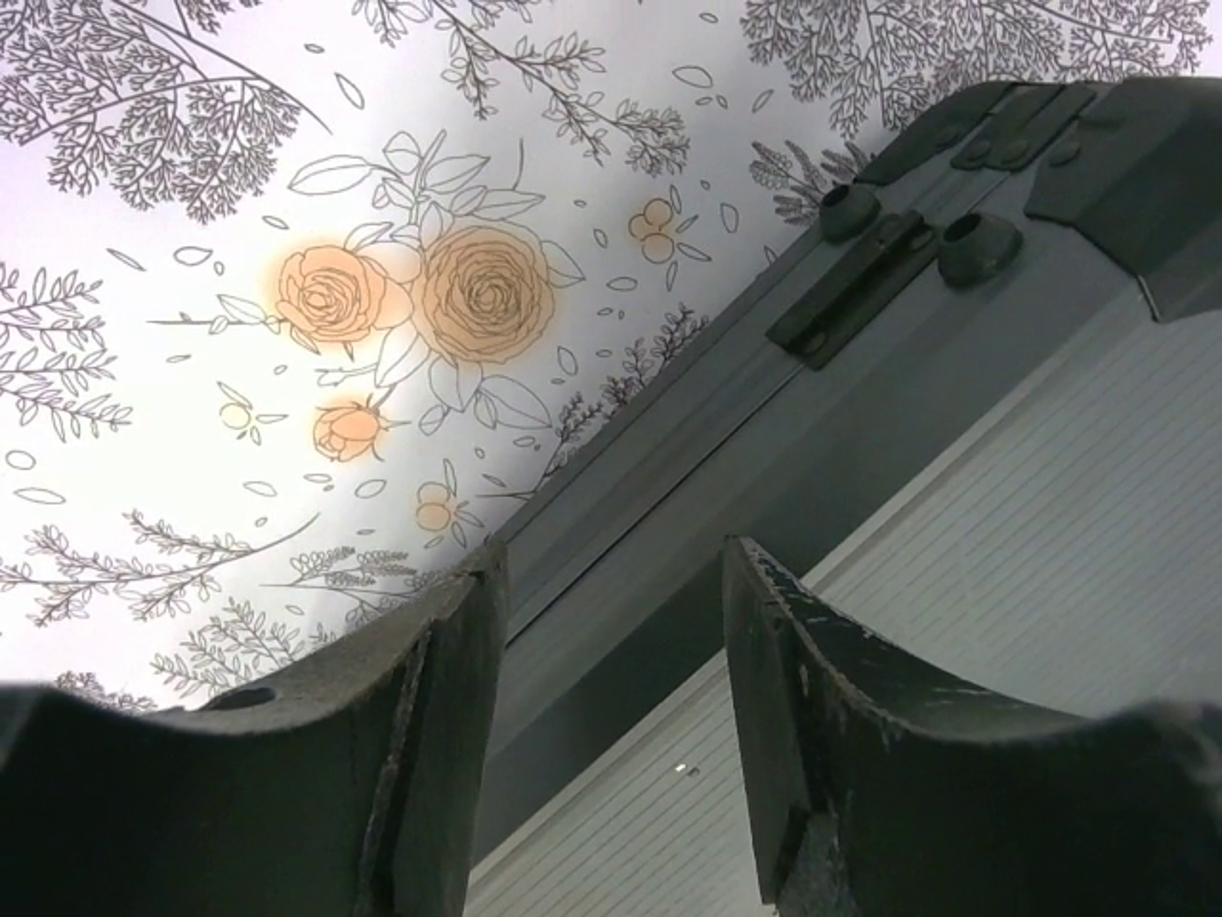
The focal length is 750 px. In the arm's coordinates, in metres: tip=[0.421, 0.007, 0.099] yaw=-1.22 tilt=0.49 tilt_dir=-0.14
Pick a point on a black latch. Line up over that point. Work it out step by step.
Black latch: pixel (898, 249)
Where the gripper would land: (542, 404)
Error right in the image ≈ 0.076 m
Error up in the image ≈ 0.052 m
Image right, in the arm's axes = (cos(yaw), sin(yaw)) = (cos(-1.22), sin(-1.22)) = (0.344, -0.939)
Image up, in the arm's axes = (-sin(yaw), cos(yaw)) = (0.939, 0.344)
Move = error right × image right + error up × image up = 0.076 × (0.344, -0.939) + 0.052 × (0.939, 0.344) = (0.075, -0.053) m
Target = tip + move = (0.421, 0.007) + (0.075, -0.053) = (0.496, -0.046) m
Distance to move = √(0.075² + (-0.053)²) = 0.092 m
Lined up before the move (within 0.02 m)? 0.092 ≥ 0.02, so no
